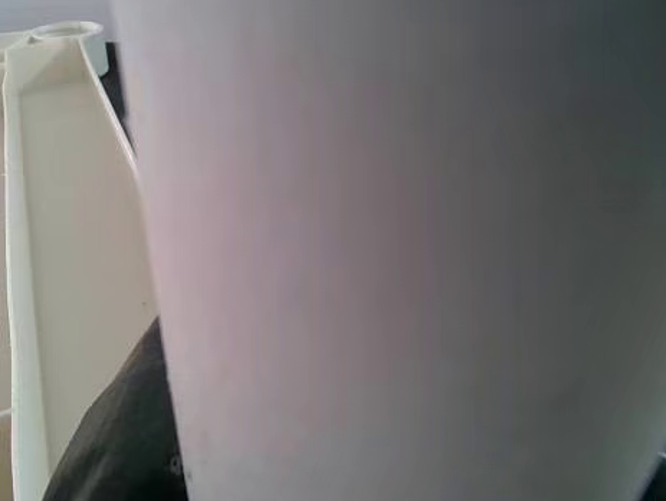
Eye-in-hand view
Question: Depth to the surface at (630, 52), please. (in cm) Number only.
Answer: 4.1

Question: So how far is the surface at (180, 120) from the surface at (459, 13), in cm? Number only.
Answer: 2.4

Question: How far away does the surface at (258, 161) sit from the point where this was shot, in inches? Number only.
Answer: 1.9

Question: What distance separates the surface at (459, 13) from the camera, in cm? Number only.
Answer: 4.0

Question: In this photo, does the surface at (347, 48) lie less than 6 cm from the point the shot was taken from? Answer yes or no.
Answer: yes

